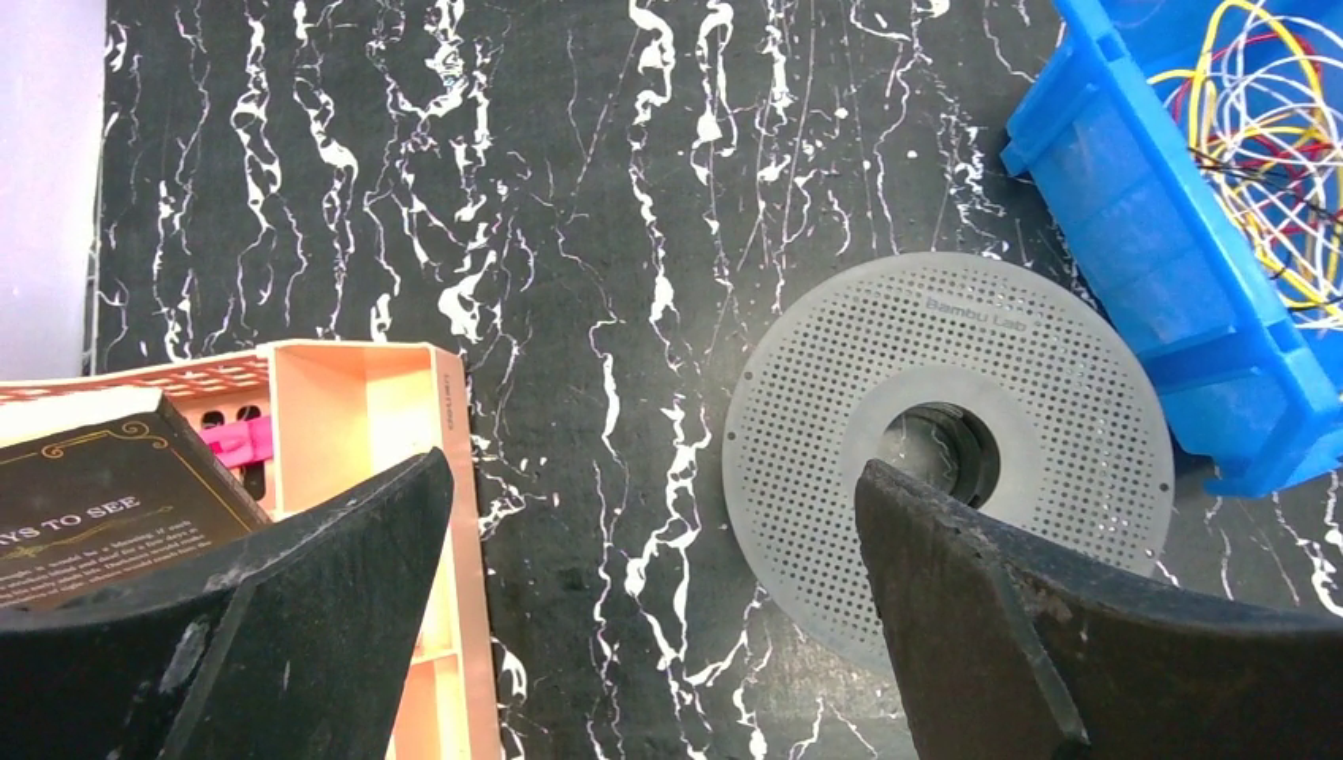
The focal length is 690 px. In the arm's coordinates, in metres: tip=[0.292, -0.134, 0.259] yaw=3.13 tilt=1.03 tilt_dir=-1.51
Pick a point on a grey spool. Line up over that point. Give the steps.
Grey spool: pixel (944, 333)
Spot straight below the gripper: (708, 483)
Error right in the image ≈ 0.114 m
Error up in the image ≈ 0.068 m
Image right, in the arm's axes = (cos(yaw), sin(yaw)) = (cos(3.13), sin(3.13)) = (-1.000, 0.012)
Image up, in the arm's axes = (-sin(yaw), cos(yaw)) = (-0.012, -1.000)
Move = error right × image right + error up × image up = 0.114 × (-1.000, 0.012) + 0.068 × (-0.012, -1.000) = (-0.115, -0.067) m
New position = tip + move = (0.292, -0.134) + (-0.115, -0.067) = (0.177, -0.201) m
Distance to move = √((-0.115)² + (-0.067)²) = 0.133 m
Already lined up (within 0.02 m)? 0.133 ≥ 0.02, so no
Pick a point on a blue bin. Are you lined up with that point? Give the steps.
Blue bin: pixel (1247, 372)
Spot straight below the gripper: (708, 483)
Error right in the image ≈ 0.223 m
Error up in the image ≈ 0.043 m
Image right, in the arm's axes = (cos(yaw), sin(yaw)) = (cos(3.13), sin(3.13)) = (-1.000, 0.012)
Image up, in the arm's axes = (-sin(yaw), cos(yaw)) = (-0.012, -1.000)
Move = error right × image right + error up × image up = 0.223 × (-1.000, 0.012) + 0.043 × (-0.012, -1.000) = (-0.224, -0.040) m
New position = tip + move = (0.292, -0.134) + (-0.224, -0.040) = (0.068, -0.174) m
Distance to move = √((-0.224)² + (-0.040)²) = 0.228 m
Lined up (within 0.02 m)? 0.228 ≥ 0.02, so no
